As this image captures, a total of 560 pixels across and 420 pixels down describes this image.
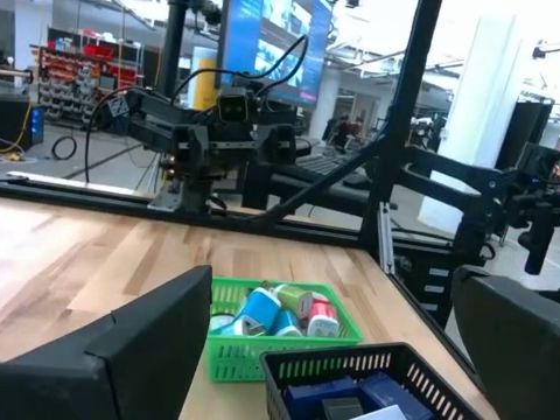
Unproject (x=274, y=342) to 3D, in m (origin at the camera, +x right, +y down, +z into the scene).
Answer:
(-0.004, 0.116, 0.330)

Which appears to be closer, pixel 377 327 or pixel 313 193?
pixel 377 327

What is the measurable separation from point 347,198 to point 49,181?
635 mm

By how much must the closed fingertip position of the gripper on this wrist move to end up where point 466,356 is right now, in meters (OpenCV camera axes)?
(0.214, 0.160, 0.341)

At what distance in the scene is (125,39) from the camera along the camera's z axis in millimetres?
3850

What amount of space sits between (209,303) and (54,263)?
48.4 cm

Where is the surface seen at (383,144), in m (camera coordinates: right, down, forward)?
(0.203, -0.129, 0.735)

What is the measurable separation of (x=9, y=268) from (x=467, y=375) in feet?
1.829

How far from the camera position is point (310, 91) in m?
1.447

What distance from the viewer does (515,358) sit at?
7.7cm

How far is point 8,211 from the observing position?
63.4 cm

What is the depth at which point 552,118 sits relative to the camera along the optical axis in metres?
4.185

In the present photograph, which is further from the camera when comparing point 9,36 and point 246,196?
point 9,36

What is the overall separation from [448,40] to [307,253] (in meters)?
4.174

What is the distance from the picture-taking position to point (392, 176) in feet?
2.446

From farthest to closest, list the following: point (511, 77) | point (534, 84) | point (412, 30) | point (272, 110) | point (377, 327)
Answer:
1. point (534, 84)
2. point (511, 77)
3. point (412, 30)
4. point (272, 110)
5. point (377, 327)

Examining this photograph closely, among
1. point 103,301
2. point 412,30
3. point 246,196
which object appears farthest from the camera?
point 246,196

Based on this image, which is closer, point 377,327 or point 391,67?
point 377,327

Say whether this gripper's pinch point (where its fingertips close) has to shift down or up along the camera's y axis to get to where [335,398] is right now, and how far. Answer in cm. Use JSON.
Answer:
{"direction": "down", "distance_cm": 13.6}

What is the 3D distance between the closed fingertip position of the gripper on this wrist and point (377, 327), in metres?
0.419

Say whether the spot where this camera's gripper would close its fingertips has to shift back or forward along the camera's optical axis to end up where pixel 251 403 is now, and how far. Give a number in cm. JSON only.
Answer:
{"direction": "forward", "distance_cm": 21.9}

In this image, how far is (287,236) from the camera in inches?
30.11

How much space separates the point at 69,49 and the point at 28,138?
997 mm

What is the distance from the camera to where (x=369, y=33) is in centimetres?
373.7

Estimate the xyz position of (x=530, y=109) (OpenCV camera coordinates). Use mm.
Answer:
(2799, -1129, 4061)

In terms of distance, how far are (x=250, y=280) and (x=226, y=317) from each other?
54mm

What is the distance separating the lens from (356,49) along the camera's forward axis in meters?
3.809
